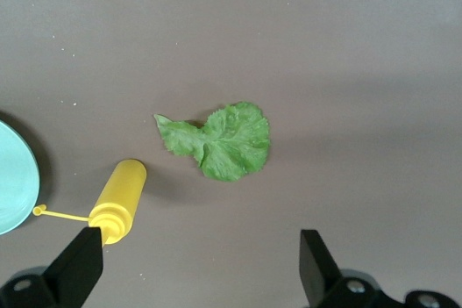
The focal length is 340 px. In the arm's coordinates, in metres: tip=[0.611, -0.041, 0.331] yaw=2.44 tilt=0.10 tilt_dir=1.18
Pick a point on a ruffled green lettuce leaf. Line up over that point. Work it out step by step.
Ruffled green lettuce leaf: at (222, 140)
Going straight down, the gripper lands at: (209, 106)
Offset right in the image: about 0.017 m
Offset up in the image: about -0.047 m
Image right, in the arm's axes = (cos(yaw), sin(yaw)) = (cos(2.44), sin(2.44)) = (-0.764, 0.645)
Image up, in the arm's axes = (-sin(yaw), cos(yaw)) = (-0.645, -0.764)
Move = offset right * image right + offset up * image up = 0.017 * (-0.764, 0.645) + (-0.047) * (-0.645, -0.764) = (0.017, 0.047) m
New position = tip + move = (0.611, -0.041) + (0.017, 0.047) = (0.628, 0.006) m
Distance to move = sqrt(0.017^2 + 0.047^2) = 0.050 m
Lined up to begin with (within 0.02 m)? 0.050 >= 0.02, so no
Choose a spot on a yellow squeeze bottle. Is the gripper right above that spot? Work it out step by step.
Yellow squeeze bottle: at (119, 200)
Going straight down, the gripper lands at: (209, 106)
Offset right in the image: about -0.105 m
Offset up in the image: about -0.088 m
Image right, in the arm's axes = (cos(yaw), sin(yaw)) = (cos(2.44), sin(2.44)) = (-0.764, 0.645)
Image up, in the arm's axes = (-sin(yaw), cos(yaw)) = (-0.645, -0.764)
Move = offset right * image right + offset up * image up = -0.105 * (-0.764, 0.645) + (-0.088) * (-0.645, -0.764) = (0.137, 0.000) m
New position = tip + move = (0.611, -0.041) + (0.137, 0.000) = (0.748, -0.041) m
Distance to move = sqrt(0.137^2 + 0.000^2) = 0.137 m
Lined up (within 0.02 m)? 0.137 >= 0.02, so no
